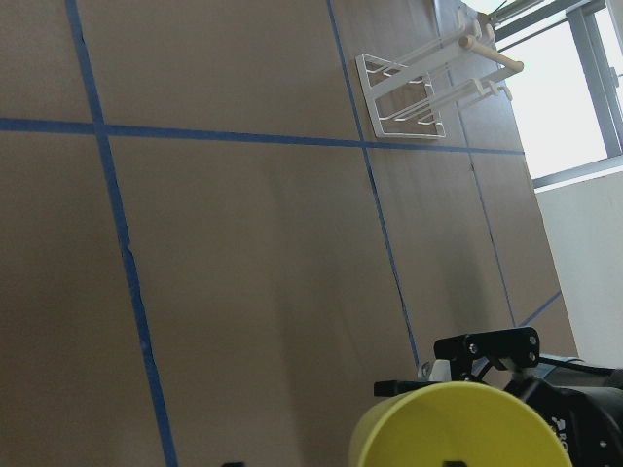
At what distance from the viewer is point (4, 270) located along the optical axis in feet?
1.028

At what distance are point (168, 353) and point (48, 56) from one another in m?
0.264

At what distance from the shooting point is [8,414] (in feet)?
0.976

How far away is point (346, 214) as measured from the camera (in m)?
0.613

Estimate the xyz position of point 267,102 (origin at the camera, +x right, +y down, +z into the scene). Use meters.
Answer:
(-0.054, -0.161, 0.544)

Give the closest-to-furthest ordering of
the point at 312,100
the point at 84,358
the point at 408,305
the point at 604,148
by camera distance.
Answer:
1. the point at 84,358
2. the point at 312,100
3. the point at 408,305
4. the point at 604,148

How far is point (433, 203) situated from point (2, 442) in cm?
69.0

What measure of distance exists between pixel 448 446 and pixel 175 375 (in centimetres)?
24.2

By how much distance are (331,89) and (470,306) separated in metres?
0.464

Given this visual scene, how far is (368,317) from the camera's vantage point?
1.975 feet

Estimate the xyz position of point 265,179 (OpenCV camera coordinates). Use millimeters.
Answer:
(-53, -65, 516)

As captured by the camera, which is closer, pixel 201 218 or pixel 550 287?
pixel 201 218

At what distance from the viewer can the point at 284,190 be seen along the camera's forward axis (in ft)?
1.757

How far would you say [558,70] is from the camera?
2422 mm

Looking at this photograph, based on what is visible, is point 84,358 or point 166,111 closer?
point 84,358

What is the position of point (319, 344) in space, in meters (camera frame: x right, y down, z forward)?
(0.009, 0.126, 0.524)

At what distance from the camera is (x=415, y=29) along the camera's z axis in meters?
0.908

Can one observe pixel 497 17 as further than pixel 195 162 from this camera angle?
Yes

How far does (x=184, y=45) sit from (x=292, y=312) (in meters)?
0.307

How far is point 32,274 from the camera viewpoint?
0.326 meters

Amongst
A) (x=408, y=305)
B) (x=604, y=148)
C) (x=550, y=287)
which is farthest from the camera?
(x=604, y=148)

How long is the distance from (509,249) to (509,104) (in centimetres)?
48.7

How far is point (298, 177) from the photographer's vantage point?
0.558 m
